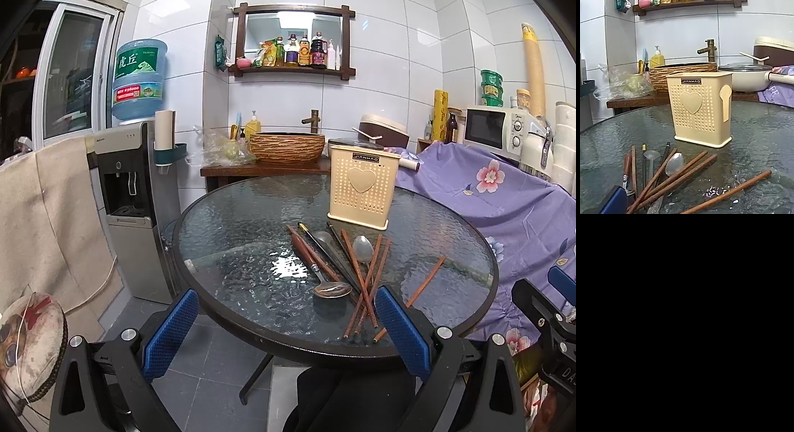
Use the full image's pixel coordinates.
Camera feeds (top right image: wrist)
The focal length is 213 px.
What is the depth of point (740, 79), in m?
0.982
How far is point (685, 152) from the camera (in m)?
0.453
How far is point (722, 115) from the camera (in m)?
0.447
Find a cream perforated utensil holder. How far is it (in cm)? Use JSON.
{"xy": [700, 111], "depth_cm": 45.4}
